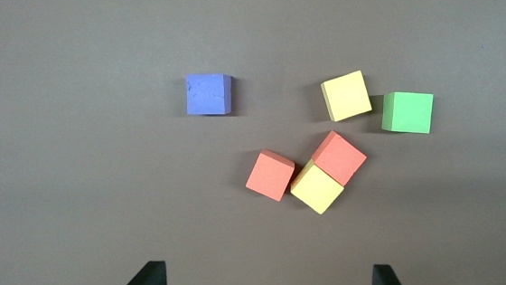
- Going sideways from the left border of the picture to the green cube at pixel (407, 109), would the path cross the orange block at pixel (272, 173)'s horizontal position?
- yes
- If a flashlight at the orange block at pixel (272, 173) were aimed straight at the green cube at pixel (407, 109), which way across the photo would its beam point, right or left?
- right
- Compared with the yellow block at pixel (346, 96), does the orange block at pixel (272, 173) have more room between it and the photo's bottom edge?
- no
